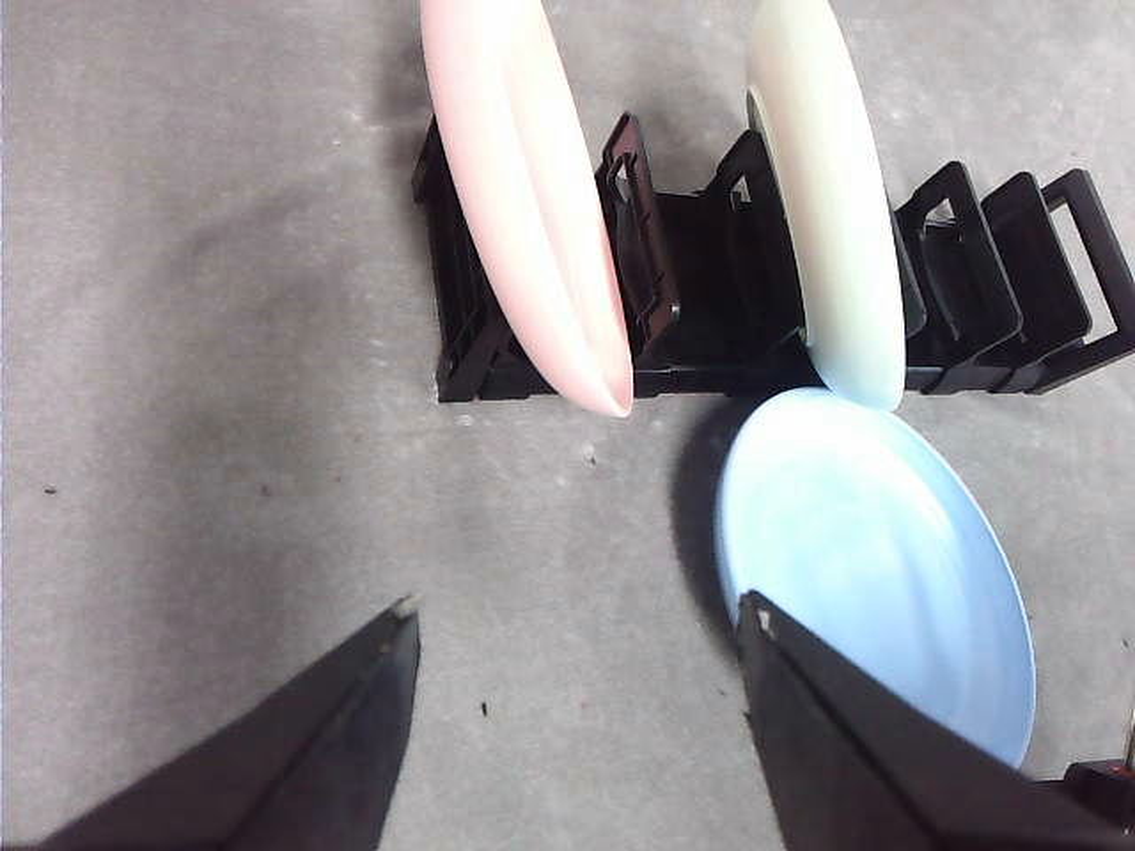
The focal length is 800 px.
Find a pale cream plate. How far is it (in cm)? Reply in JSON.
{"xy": [825, 197], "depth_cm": 29.2}
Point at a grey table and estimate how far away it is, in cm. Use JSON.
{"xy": [215, 355], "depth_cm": 33.5}
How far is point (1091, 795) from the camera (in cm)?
33.2
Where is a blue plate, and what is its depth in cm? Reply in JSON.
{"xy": [887, 552], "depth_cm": 42.9}
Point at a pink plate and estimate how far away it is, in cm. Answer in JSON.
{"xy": [524, 197], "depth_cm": 23.8}
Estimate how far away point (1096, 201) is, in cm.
48.7
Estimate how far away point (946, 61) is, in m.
0.63
